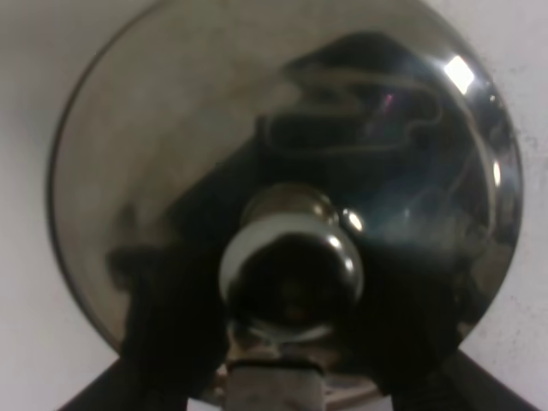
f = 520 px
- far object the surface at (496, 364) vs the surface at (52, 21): surface at (496, 364)
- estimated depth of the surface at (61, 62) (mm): 164
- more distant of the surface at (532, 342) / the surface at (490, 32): surface at (532, 342)
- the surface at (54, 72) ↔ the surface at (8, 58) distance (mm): 15
